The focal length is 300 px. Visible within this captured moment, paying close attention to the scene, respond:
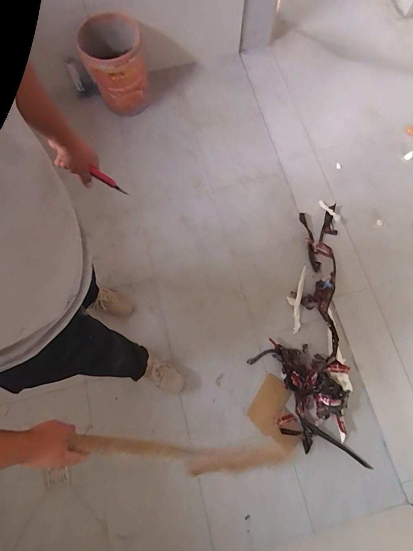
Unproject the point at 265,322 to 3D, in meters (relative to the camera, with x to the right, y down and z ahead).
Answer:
(0.283, 0.228, 1.451)

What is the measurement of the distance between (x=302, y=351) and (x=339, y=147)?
1142 mm

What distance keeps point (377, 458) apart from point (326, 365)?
0.425 m

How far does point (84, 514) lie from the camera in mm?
1232

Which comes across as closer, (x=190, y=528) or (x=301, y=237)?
(x=190, y=528)

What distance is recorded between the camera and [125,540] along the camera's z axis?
118.5 centimetres

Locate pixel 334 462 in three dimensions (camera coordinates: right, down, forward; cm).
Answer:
(54.2, 78.7, 127.2)

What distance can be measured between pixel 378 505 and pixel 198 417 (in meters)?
0.768

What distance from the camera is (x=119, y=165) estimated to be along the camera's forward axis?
5.571 ft

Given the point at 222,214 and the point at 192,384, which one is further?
the point at 222,214

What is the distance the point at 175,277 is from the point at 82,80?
1239 millimetres

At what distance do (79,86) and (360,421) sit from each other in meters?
2.252

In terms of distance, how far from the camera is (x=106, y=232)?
5.207 feet

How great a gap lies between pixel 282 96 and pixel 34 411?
201.2cm

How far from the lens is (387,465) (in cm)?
125.7

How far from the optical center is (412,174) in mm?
1676

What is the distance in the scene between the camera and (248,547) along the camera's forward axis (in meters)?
1.145

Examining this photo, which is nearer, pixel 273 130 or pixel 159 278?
pixel 159 278

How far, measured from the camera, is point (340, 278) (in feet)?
4.990

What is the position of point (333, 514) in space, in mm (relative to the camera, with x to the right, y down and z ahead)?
(496, 930, 1175)

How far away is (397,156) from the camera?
1697 mm
